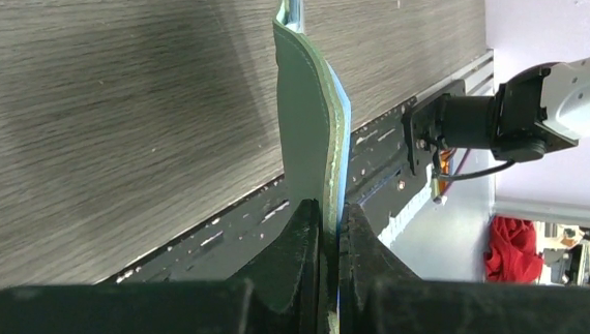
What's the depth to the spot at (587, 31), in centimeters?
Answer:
64.2 centimeters
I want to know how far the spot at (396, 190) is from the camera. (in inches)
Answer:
17.6 inches
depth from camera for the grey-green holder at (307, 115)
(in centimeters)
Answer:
13.6 centimeters
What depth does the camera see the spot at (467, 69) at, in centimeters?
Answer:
63.0 centimeters
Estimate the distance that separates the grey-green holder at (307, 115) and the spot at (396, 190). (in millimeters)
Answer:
329 millimeters
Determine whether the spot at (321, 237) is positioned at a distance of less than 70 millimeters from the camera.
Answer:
No
